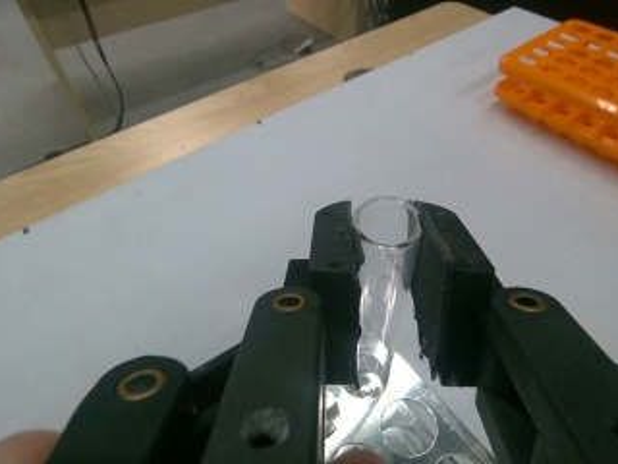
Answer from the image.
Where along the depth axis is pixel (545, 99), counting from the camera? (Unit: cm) 35.1cm or so.
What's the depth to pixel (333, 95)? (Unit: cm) Somewhere near 40.6cm.
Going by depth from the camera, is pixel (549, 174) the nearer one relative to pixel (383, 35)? Yes.
